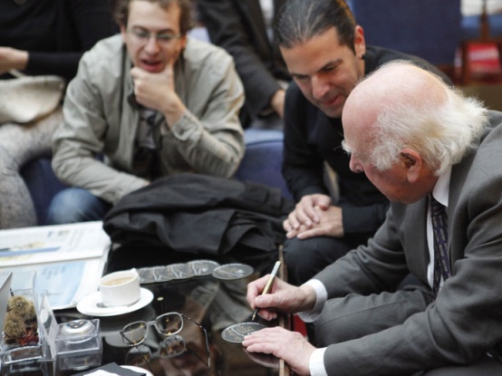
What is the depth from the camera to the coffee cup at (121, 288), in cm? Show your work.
Opposite edges: (98, 287), (140, 287)
Actual size parallel to the image plane ≈ 9.6 cm
Size in pixels = 140 - 98 = 42 px
Focal length ≈ 720 px
Distance = focal length × actual size / size in pixels = 720 × 9.6 / 42 = 164.6 cm
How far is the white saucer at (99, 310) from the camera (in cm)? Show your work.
Opposite edges: (76, 306), (152, 300)
Actual size parallel to the image plane ≈ 17.7 cm
Size in pixels = √((152 - 76)² + (306 - 300)²) = 76 px
Distance = focal length × actual size / size in pixels = 720 × 17.7 / 76 = 167.7 cm
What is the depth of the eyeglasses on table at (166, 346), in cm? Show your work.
Opposite edges: (120, 334), (208, 339)
Actual size parallel to the image plane ≈ 18.8 cm
Size in pixels = √((208 - 120)² + (339 - 334)²) = 88 px
Distance = focal length × actual size / size in pixels = 720 × 18.8 / 88 = 153.8 cm
